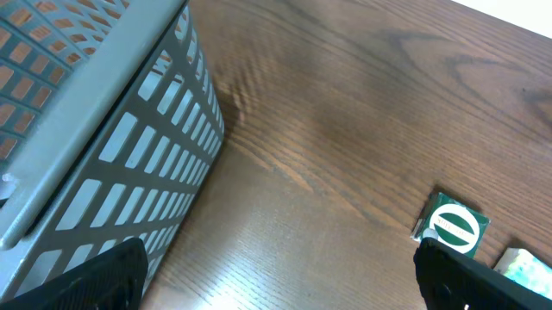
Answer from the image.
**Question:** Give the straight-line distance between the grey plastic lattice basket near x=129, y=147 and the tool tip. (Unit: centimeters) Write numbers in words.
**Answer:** Ten centimetres

